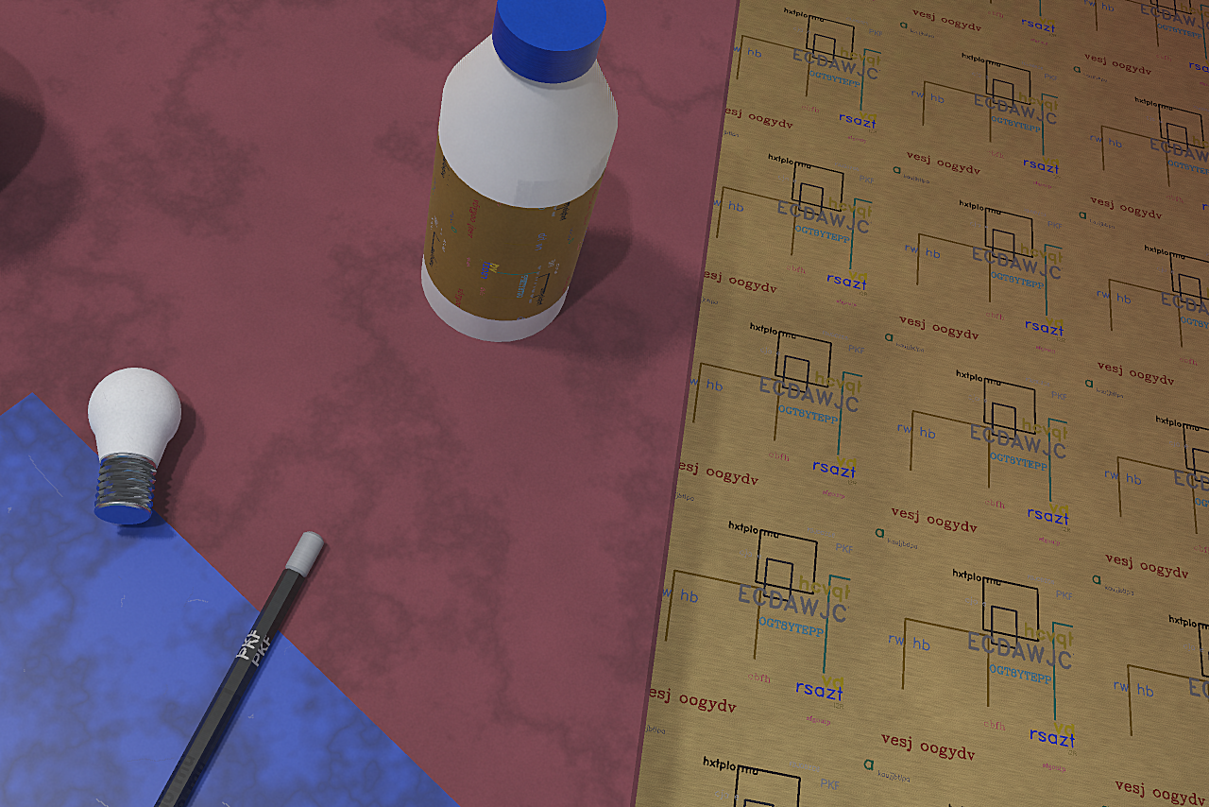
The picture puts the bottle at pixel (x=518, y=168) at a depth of 14.9 inches.
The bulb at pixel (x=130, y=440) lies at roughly 15.7 inches from the camera.
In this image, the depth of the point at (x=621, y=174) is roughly 20.0 inches.
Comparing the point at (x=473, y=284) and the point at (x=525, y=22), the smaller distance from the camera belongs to the point at (x=525, y=22).
